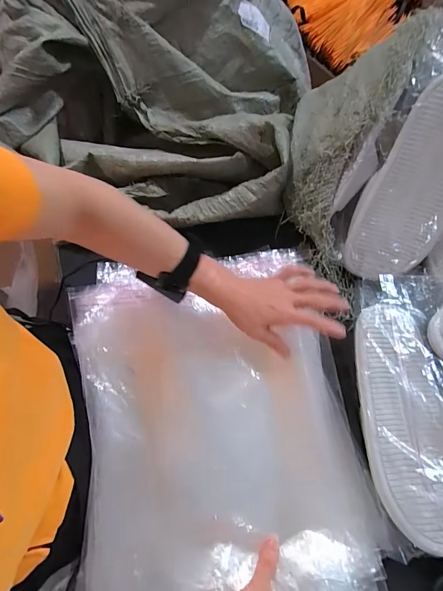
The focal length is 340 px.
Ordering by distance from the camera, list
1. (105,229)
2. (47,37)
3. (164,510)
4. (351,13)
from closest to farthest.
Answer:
(105,229) → (164,510) → (47,37) → (351,13)

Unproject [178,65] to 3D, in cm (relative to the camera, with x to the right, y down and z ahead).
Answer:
(-7.3, -39.0, 55.8)

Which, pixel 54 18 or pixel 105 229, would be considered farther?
pixel 54 18

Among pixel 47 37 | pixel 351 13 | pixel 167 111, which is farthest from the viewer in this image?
pixel 351 13

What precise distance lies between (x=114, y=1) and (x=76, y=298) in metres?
0.493

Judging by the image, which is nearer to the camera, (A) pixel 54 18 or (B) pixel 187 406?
(B) pixel 187 406

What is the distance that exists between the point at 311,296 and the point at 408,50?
0.329m

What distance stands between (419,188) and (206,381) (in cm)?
40.5

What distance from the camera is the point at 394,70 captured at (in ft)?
1.402

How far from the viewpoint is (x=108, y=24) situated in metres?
0.541

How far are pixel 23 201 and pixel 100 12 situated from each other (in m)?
0.507

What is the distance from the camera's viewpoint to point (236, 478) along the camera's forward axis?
0.441m

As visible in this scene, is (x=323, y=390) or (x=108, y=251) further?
(x=323, y=390)

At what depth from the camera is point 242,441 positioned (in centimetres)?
44.9

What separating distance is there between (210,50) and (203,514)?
71.6 cm

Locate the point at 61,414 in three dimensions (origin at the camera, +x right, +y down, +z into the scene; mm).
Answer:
(-145, 107, 309)

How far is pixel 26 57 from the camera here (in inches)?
19.73

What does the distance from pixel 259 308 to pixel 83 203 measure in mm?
224

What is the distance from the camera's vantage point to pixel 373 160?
482mm

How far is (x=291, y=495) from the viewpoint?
0.435 metres

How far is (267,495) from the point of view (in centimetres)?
43.7

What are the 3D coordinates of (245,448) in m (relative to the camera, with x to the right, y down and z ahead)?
(0.030, 0.196, 0.447)

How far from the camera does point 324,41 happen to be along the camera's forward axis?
1.055 meters
